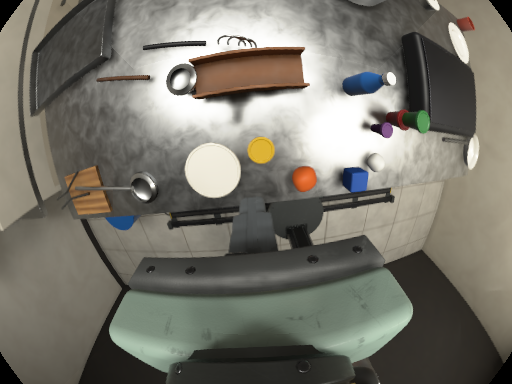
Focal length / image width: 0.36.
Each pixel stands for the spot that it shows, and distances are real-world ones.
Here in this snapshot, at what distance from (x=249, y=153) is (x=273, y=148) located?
2.20 inches

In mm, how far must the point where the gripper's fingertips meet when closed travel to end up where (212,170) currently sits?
309

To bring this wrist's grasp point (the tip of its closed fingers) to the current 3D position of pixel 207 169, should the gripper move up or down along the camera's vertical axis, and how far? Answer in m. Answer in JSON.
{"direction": "up", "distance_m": 0.070}

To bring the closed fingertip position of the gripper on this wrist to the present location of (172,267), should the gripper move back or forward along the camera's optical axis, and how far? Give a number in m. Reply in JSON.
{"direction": "back", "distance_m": 0.094}

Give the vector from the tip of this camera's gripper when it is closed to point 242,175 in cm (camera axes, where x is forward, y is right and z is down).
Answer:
(34.0, -3.5, -5.9)

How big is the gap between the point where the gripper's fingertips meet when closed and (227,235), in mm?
1521

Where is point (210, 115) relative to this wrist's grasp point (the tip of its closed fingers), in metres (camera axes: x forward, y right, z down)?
(0.272, -0.116, -0.213)

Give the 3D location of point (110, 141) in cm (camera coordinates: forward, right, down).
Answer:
(44.1, -47.0, -16.3)

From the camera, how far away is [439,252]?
4.974ft

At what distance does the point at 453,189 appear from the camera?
130.9 cm

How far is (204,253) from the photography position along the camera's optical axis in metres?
1.70

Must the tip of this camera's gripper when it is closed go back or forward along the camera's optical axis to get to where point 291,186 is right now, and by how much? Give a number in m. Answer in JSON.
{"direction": "forward", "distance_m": 0.357}

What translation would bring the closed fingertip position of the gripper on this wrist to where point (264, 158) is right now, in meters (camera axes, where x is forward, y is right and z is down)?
(0.252, 0.022, -0.091)

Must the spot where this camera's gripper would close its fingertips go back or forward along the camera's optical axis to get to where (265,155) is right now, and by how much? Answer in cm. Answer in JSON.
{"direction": "forward", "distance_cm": 24.9}

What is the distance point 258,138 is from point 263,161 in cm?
5.5

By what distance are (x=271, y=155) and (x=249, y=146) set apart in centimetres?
5.5

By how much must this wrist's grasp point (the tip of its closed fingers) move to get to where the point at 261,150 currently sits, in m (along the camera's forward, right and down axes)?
(0.244, 0.015, -0.108)

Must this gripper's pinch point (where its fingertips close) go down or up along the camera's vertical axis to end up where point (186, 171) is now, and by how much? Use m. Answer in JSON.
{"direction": "up", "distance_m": 0.066}

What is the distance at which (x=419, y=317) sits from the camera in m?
1.05

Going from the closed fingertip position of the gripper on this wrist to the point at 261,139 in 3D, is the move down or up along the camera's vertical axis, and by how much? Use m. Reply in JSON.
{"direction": "up", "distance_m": 0.131}
